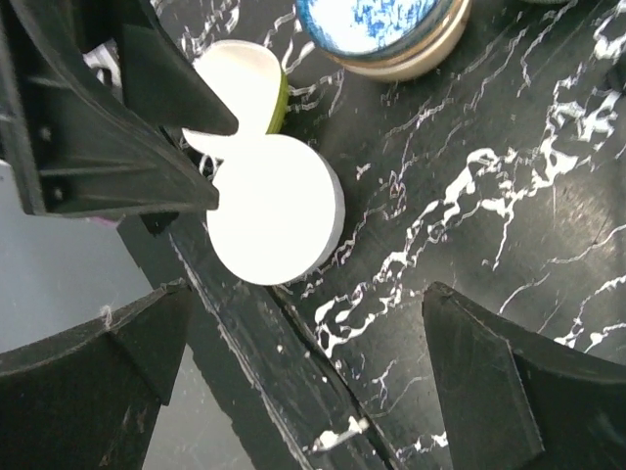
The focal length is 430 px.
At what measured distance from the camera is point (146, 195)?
211mm

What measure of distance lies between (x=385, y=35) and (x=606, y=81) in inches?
6.18

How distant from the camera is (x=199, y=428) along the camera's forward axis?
44.0 centimetres

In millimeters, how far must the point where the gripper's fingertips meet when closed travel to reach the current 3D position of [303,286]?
241

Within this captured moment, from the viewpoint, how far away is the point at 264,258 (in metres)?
0.336

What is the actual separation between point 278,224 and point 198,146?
123 mm

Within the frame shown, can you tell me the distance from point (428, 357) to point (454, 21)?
243 mm

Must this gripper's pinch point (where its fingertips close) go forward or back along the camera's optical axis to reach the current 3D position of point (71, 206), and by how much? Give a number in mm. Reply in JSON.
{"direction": "forward", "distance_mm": 55}

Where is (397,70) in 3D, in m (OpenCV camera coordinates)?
(0.059, -0.114, 0.293)

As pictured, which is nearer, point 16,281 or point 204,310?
point 204,310

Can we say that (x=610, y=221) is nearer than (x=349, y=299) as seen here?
Yes

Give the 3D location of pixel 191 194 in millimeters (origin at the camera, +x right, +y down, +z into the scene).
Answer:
(-60, -20, 213)

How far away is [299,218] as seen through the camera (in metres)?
0.327

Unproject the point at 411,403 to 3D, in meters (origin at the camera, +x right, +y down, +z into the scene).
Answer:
(0.079, 0.136, 0.336)

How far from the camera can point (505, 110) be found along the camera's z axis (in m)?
0.313

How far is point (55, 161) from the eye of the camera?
19.2 cm

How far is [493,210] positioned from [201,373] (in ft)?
1.063

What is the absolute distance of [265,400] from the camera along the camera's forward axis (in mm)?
398

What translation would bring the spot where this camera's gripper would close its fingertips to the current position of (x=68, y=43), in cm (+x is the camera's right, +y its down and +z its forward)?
(-9.4, -9.5, 2.1)

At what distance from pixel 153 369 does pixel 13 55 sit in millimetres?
131

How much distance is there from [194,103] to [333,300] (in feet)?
0.642

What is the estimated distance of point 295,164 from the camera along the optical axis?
328 millimetres

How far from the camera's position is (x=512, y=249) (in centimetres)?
30.6

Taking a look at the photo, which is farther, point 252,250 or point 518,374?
point 252,250

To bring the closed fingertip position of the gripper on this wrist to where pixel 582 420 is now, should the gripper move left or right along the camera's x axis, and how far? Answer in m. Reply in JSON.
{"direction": "right", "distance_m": 0.040}

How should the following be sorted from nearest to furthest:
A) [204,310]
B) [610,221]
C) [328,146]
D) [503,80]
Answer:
[610,221]
[503,80]
[328,146]
[204,310]

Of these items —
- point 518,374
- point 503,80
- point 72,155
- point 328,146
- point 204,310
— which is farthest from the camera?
point 204,310
